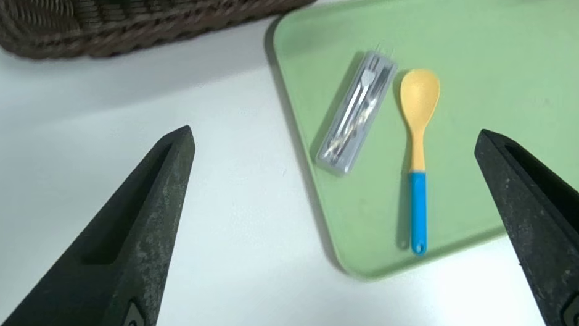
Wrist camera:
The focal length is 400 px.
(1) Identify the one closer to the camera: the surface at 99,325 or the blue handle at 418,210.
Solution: The surface at 99,325
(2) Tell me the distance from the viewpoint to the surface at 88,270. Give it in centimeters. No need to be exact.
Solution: 7 cm
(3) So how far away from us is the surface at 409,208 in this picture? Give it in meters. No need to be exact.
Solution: 0.38 m
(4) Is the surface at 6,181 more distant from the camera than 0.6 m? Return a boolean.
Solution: False
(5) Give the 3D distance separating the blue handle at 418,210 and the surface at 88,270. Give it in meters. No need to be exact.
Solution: 0.33 m
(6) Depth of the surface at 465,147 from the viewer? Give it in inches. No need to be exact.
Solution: 15 in
